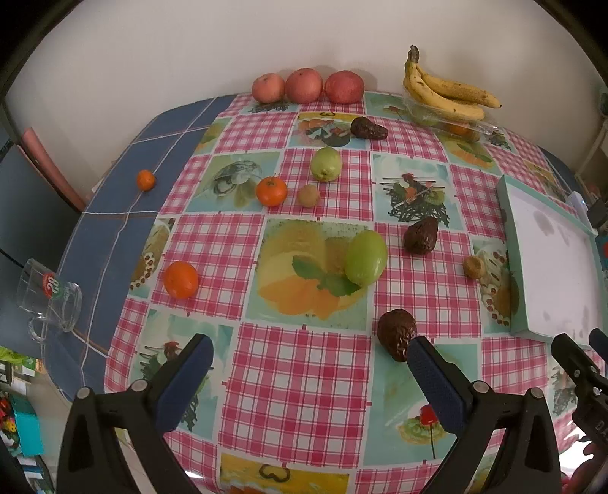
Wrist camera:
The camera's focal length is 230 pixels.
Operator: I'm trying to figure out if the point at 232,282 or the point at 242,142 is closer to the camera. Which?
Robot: Looking at the point at 232,282 and the point at 242,142, the camera sits closer to the point at 232,282.
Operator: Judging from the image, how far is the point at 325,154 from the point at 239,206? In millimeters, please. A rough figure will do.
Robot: The direct distance between the point at 325,154 and the point at 239,206 works out to 123 mm.
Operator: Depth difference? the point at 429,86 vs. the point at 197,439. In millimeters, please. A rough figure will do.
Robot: How much farther the point at 429,86 is than the point at 197,439 from the camera: 119 mm.
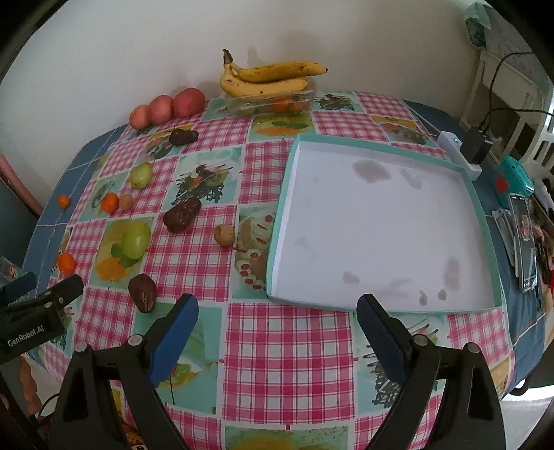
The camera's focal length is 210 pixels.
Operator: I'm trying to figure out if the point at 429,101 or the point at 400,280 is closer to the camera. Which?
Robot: Looking at the point at 429,101 and the point at 400,280, the camera sits closer to the point at 400,280.
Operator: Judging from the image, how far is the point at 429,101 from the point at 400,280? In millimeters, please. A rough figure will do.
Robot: The direct distance between the point at 429,101 and the point at 400,280 works out to 575 mm.
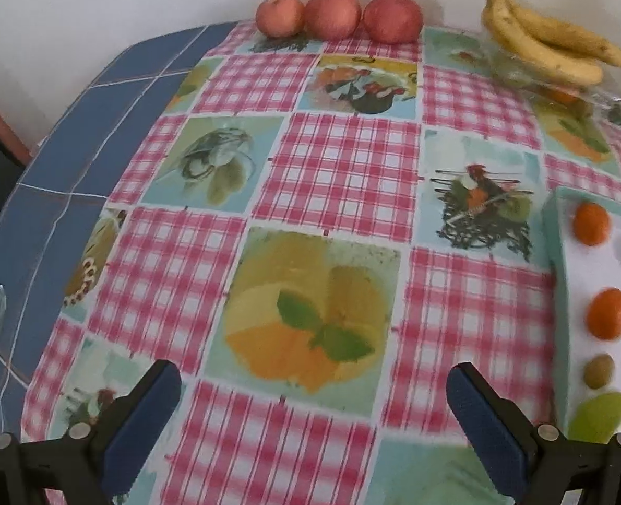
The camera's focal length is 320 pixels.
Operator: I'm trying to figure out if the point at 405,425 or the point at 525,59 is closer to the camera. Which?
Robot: Looking at the point at 405,425 and the point at 525,59, the camera sits closer to the point at 405,425.
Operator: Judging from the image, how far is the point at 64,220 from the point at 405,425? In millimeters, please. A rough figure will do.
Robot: The direct distance between the point at 64,220 and the point at 405,425 works out to 385 mm.
